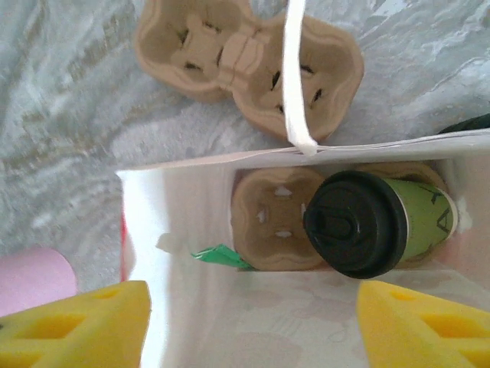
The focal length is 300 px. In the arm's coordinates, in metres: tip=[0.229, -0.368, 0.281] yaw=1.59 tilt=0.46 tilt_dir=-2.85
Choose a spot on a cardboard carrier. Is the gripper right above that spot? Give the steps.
Cardboard carrier: at (268, 221)
Where the gripper would land: (283, 214)
Gap right in the image ≈ -0.018 m
Gap up in the image ≈ -0.010 m
Image right, in the arm's axes = (cos(yaw), sin(yaw)) = (cos(1.59), sin(1.59)) = (-0.019, 1.000)
Image up, in the arm's axes = (-sin(yaw), cos(yaw)) = (-1.000, -0.019)
Move = gap right · image right + gap up · image up = -0.018 · (-0.019, 1.000) + (-0.010) · (-1.000, -0.019) = (0.010, -0.018) m
New position = tip + move = (0.229, -0.368) + (0.010, -0.018) = (0.239, -0.386) m
Length of the move = √(0.010² + (-0.018)²) = 0.021 m
Lined up (within 0.02 m)? 0.021 ≥ 0.02, so no
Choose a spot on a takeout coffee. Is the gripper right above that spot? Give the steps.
Takeout coffee: at (360, 225)
Where the gripper would land: (283, 214)
Gap right in the image ≈ 0.062 m
Gap up in the image ≈ 0.003 m
Image right, in the arm's axes = (cos(yaw), sin(yaw)) = (cos(1.59), sin(1.59)) = (-0.019, 1.000)
Image up, in the arm's axes = (-sin(yaw), cos(yaw)) = (-1.000, -0.019)
Move = gap right · image right + gap up · image up = 0.062 · (-0.019, 1.000) + 0.003 · (-1.000, -0.019) = (-0.004, 0.062) m
New position = tip + move = (0.229, -0.368) + (-0.004, 0.062) = (0.225, -0.306) m
Length of the move = √((-0.004)² + 0.062²) = 0.062 m
Lined up (within 0.02 m)? 0.062 ≥ 0.02, so no
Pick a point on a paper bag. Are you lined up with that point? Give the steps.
Paper bag: at (184, 306)
Where the gripper would land: (283, 214)
Gap right in the image ≈ -0.044 m
Gap up in the image ≈ -0.027 m
Image right, in the arm's axes = (cos(yaw), sin(yaw)) = (cos(1.59), sin(1.59)) = (-0.019, 1.000)
Image up, in the arm's axes = (-sin(yaw), cos(yaw)) = (-1.000, -0.019)
Move = gap right · image right + gap up · image up = -0.044 · (-0.019, 1.000) + (-0.027) · (-1.000, -0.019) = (0.028, -0.043) m
New position = tip + move = (0.229, -0.368) + (0.028, -0.043) = (0.257, -0.411) m
Length of the move = √(0.028² + (-0.043)²) = 0.051 m
Lined up (within 0.02 m)? 0.051 ≥ 0.02, so no
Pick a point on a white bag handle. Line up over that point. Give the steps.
White bag handle: at (295, 77)
Where the gripper would land: (283, 214)
Gap right in the image ≈ 0.013 m
Gap up in the image ≈ 0.060 m
Image right, in the arm's axes = (cos(yaw), sin(yaw)) = (cos(1.59), sin(1.59)) = (-0.019, 1.000)
Image up, in the arm's axes = (-sin(yaw), cos(yaw)) = (-1.000, -0.019)
Move = gap right · image right + gap up · image up = 0.013 · (-0.019, 1.000) + 0.060 · (-1.000, -0.019) = (-0.060, 0.012) m
New position = tip + move = (0.229, -0.368) + (-0.060, 0.012) = (0.169, -0.356) m
Length of the move = √((-0.060)² + 0.012²) = 0.061 m
Lined up before moving (within 0.02 m)? 0.061 ≥ 0.02, so no
